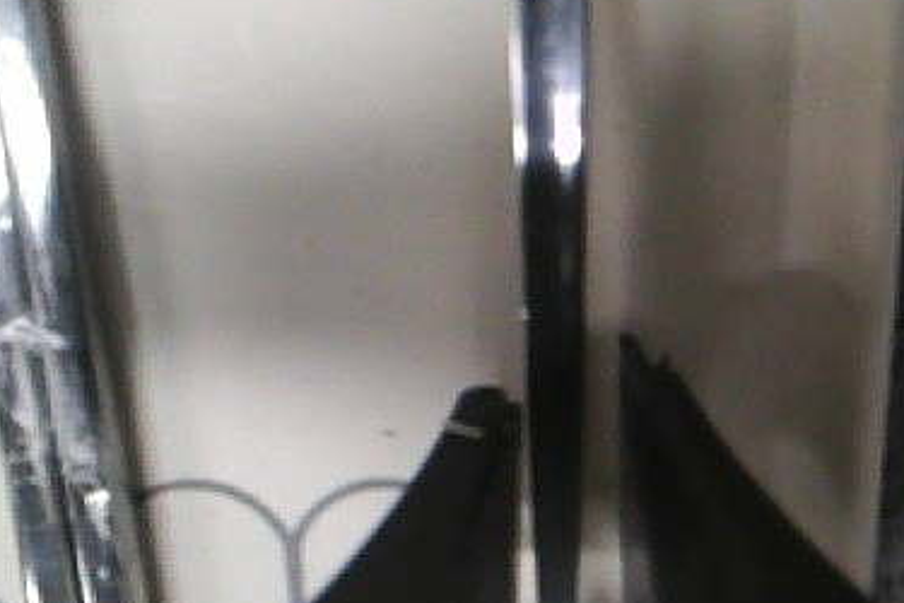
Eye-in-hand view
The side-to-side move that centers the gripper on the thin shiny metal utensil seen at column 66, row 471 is 58 mm left.
